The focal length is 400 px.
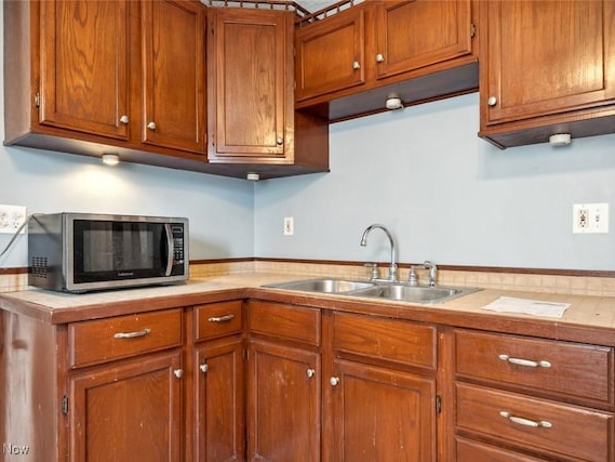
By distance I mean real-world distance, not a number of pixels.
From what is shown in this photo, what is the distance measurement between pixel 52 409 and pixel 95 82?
119 cm

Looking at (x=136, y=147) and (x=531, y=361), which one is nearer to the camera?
(x=531, y=361)

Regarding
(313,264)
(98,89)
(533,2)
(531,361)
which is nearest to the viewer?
(531,361)

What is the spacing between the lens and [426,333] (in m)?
1.32

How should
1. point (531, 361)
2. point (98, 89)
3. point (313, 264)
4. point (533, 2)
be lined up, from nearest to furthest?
point (531, 361)
point (533, 2)
point (98, 89)
point (313, 264)

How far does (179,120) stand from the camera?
1.91 meters

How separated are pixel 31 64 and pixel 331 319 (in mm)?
1429

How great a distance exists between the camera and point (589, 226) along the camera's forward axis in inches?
60.6

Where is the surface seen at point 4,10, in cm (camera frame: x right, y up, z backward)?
(-121, 88, -164)

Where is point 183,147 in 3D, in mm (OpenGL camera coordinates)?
(-589, 395, -1930)

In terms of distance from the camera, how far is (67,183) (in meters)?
1.83

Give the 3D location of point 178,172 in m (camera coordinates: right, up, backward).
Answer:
(-0.72, 0.33, -2.27)

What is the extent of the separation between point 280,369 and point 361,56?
1413mm

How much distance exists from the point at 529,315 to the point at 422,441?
1.80 feet

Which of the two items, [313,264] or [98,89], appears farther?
[313,264]

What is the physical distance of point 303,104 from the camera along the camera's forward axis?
2.05 m

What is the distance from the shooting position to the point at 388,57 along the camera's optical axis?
1734 millimetres

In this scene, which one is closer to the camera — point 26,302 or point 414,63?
point 26,302

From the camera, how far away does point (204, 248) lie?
93.8 inches

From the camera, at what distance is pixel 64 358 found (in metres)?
1.27

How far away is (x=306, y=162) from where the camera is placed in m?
2.18

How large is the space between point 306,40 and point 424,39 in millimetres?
642

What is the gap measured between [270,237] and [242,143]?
749 millimetres
